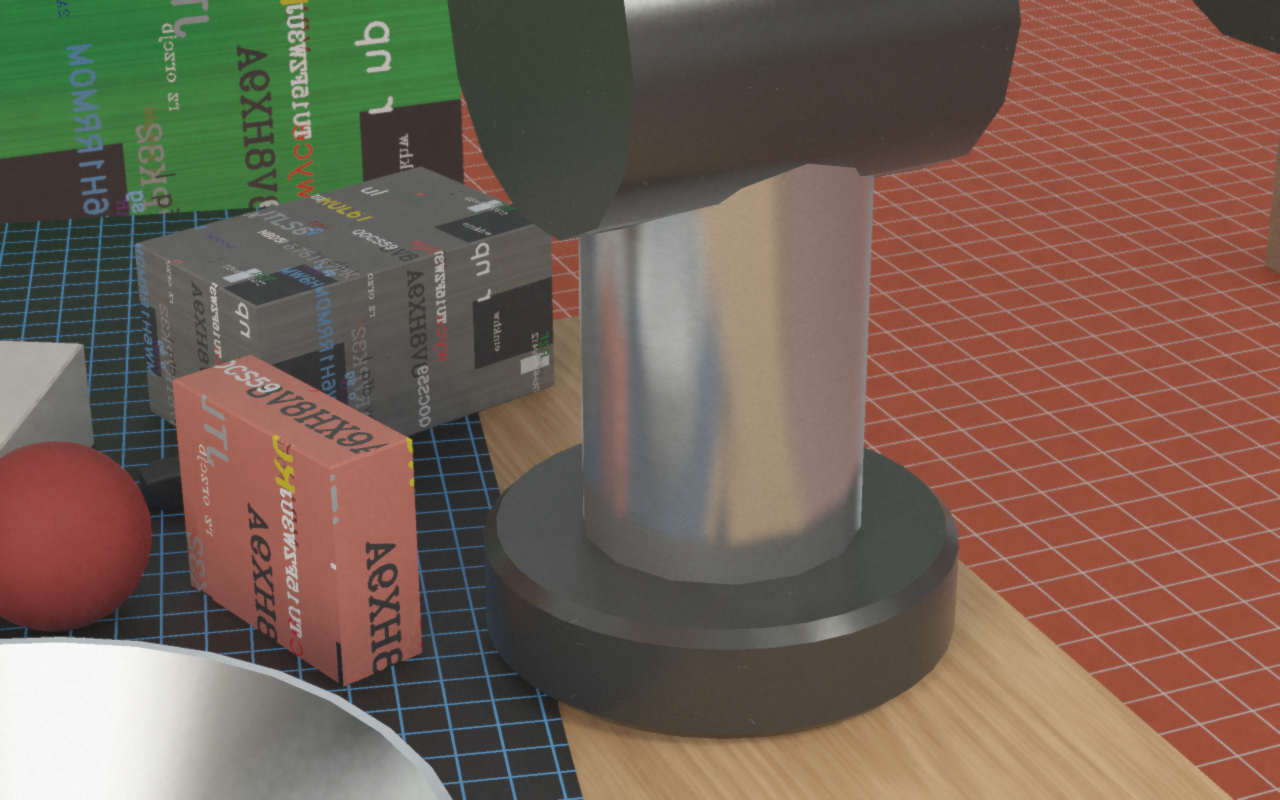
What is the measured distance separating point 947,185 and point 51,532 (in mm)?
2282

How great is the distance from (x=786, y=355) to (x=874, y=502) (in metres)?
0.088

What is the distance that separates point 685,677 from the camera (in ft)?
2.187

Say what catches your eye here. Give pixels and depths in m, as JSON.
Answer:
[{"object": "box", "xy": [300, 516], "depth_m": 0.694}]

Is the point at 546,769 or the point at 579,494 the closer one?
the point at 546,769

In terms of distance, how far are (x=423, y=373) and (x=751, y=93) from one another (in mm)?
271

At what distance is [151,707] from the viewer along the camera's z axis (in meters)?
0.634

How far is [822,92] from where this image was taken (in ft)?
2.038

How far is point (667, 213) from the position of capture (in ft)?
2.076

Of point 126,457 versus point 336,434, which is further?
point 126,457

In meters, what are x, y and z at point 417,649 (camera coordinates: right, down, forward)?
(-0.066, 0.074, 0.719)

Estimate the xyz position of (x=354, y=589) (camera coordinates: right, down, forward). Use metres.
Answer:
(-0.081, 0.054, 0.694)

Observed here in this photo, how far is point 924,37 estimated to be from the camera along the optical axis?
24.73 inches

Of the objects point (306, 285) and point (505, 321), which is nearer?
point (306, 285)

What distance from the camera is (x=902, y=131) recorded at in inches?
25.43

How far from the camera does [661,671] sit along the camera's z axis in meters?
0.668

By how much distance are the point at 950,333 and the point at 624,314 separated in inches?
73.07

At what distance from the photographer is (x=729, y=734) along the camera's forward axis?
67.3 cm
